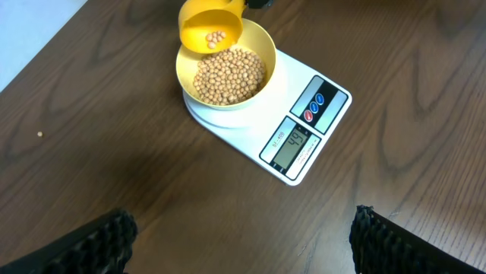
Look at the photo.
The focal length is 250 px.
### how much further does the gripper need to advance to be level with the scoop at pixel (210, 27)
0.206 m more.

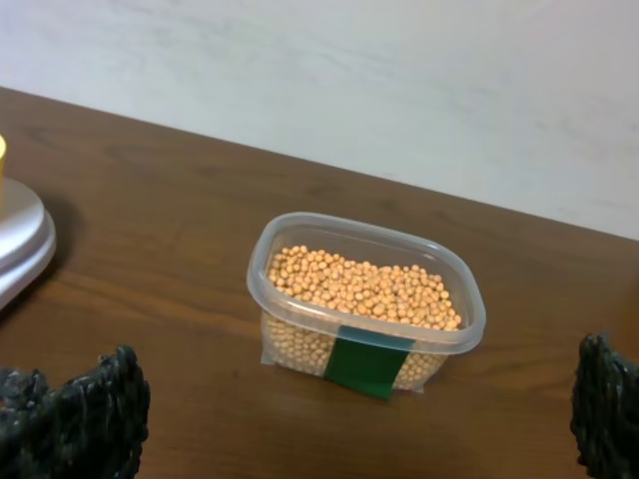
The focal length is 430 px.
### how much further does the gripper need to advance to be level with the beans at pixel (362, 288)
0.192 m more.

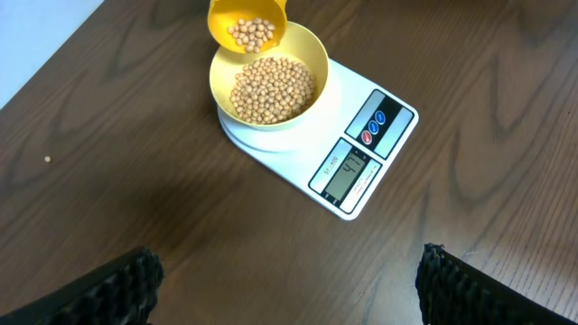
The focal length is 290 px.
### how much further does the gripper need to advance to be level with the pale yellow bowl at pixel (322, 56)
0.239 m more.

